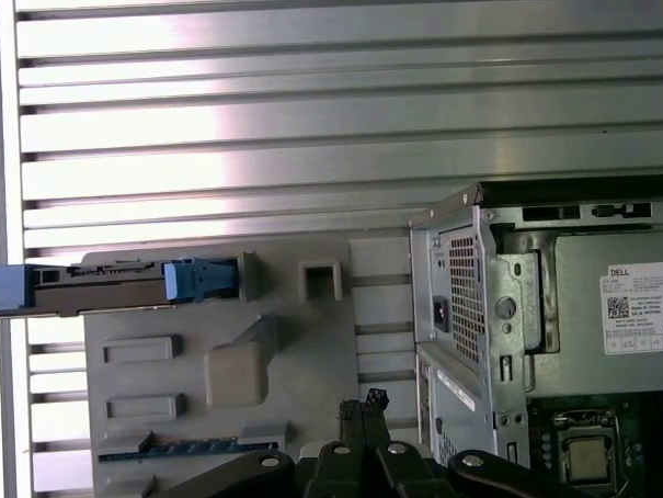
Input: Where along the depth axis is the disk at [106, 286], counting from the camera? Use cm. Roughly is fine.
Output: 20 centimeters.
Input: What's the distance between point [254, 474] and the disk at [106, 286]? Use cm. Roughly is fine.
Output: 14 centimeters.
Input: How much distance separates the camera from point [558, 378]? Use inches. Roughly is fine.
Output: 8 inches.
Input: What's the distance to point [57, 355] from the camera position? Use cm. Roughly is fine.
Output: 35 centimeters.
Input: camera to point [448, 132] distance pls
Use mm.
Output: 364 millimeters.
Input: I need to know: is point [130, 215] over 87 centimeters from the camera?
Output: No.
